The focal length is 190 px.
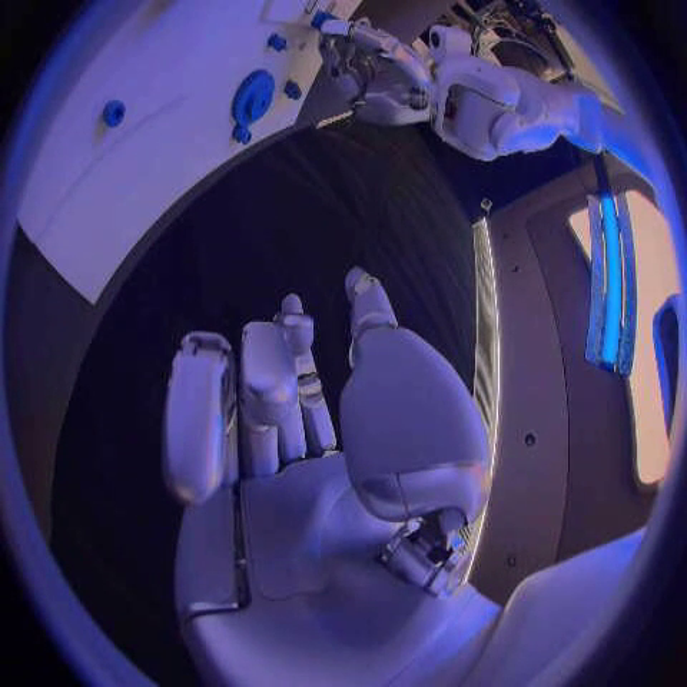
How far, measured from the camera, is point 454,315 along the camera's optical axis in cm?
126.7

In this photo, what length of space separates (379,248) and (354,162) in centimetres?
43.2

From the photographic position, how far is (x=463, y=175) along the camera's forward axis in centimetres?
185.7

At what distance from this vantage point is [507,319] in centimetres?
143.3

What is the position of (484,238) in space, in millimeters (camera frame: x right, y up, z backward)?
(1954, 1130, -1980)

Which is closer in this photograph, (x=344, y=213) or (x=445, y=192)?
(x=344, y=213)

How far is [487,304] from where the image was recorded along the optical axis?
158.9 cm

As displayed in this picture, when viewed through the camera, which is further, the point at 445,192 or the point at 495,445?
the point at 445,192

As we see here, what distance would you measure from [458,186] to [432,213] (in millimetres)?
1373

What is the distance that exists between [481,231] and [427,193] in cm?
143.6

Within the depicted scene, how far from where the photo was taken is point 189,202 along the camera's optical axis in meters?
0.190

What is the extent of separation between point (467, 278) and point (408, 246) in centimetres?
100.7

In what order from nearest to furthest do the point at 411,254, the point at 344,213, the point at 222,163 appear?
the point at 222,163 < the point at 344,213 < the point at 411,254

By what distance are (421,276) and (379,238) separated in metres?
0.353

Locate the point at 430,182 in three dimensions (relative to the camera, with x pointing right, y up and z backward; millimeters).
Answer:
(857, 1217, -1441)

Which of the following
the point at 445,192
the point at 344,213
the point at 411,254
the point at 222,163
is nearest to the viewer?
the point at 222,163

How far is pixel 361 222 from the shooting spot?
0.824 metres

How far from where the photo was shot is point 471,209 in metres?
2.126

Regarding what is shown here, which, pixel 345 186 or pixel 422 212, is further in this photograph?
pixel 422 212

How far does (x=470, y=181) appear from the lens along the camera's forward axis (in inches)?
74.12

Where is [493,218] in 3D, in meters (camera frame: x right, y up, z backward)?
(2.184, 1.421, -1.962)

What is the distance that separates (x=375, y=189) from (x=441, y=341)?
2.728 feet

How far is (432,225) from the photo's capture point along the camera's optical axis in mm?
1283
